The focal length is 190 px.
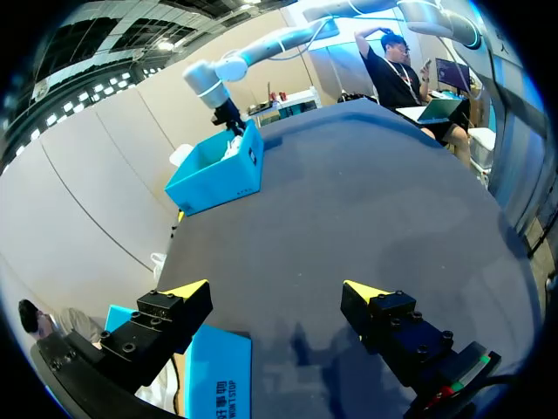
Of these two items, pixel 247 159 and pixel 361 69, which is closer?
pixel 247 159

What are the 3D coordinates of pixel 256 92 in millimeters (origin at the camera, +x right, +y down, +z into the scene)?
(-274, -1615, 2058)

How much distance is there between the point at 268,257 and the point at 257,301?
9.9cm

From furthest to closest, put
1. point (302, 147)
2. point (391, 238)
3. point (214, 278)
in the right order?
point (302, 147)
point (214, 278)
point (391, 238)

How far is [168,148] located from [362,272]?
8.843ft

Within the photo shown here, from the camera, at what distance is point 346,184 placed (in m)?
0.443

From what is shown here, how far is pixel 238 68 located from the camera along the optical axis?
470 mm

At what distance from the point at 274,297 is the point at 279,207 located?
0.236 m

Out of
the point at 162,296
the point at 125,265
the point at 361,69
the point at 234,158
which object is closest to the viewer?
the point at 162,296

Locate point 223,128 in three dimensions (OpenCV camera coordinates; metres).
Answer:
(-0.849, -1.341, 2.611)

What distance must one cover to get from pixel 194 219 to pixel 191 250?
143mm

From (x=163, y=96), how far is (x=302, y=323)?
111.91 inches

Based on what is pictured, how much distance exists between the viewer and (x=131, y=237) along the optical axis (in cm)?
128.1

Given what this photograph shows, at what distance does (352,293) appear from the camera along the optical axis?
91 mm

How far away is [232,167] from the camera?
0.494m

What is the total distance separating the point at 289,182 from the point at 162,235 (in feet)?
5.885

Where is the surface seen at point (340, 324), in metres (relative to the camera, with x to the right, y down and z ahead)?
(0.099, 0.173, 0.239)

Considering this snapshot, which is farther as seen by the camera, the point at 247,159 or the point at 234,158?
the point at 247,159

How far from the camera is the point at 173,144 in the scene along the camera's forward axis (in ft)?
7.209

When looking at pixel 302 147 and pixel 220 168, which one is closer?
pixel 220 168

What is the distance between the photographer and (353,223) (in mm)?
361

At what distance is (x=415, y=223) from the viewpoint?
11.69 inches

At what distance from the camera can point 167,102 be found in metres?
1.867
